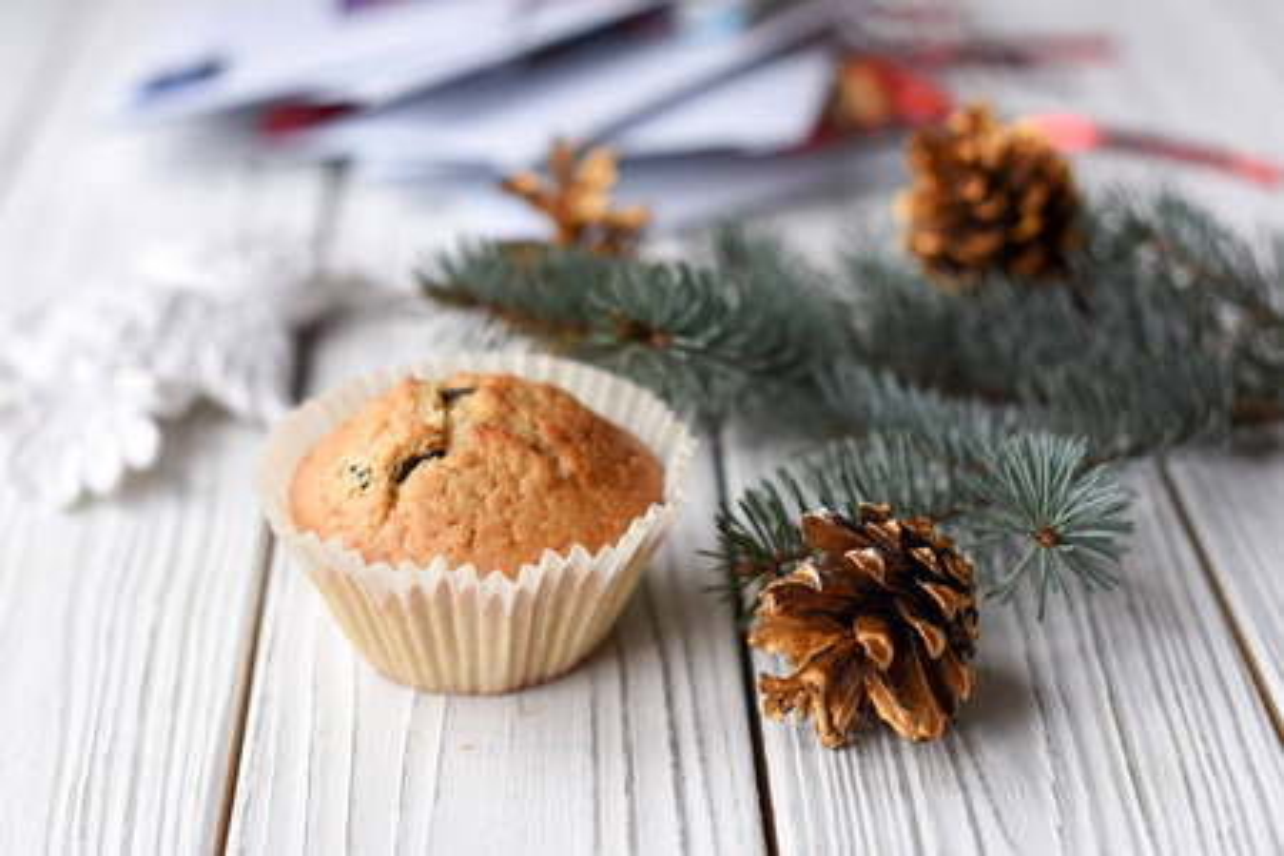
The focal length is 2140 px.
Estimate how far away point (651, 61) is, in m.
0.571
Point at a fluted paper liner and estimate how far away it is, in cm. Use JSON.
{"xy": [466, 600], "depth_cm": 36.4}
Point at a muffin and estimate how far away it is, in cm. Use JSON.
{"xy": [477, 515], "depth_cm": 36.8}
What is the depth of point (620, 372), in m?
0.422
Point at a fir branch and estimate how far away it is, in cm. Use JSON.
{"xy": [660, 315], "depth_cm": 40.2}
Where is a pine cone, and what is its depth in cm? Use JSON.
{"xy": [871, 626], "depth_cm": 35.2}
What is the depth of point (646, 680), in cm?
38.8
